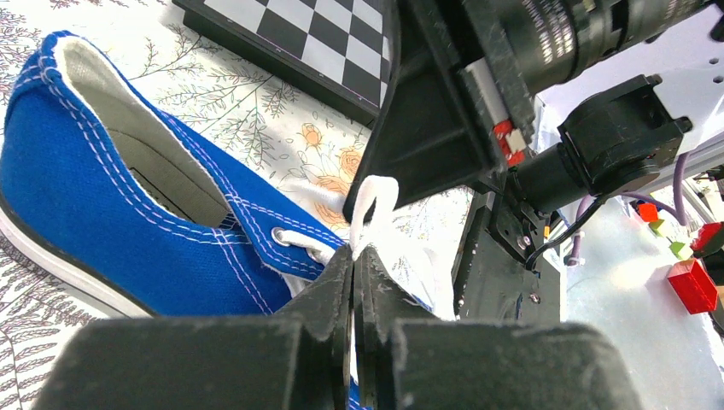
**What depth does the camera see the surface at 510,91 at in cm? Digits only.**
15.6

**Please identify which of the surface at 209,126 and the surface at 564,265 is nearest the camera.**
surface at 209,126

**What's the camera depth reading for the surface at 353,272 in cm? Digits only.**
11.3

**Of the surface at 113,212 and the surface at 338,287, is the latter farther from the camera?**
no

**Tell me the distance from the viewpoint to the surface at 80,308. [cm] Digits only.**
14.8

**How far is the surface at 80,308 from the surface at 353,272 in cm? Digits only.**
11.9

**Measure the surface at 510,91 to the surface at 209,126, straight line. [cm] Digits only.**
17.0

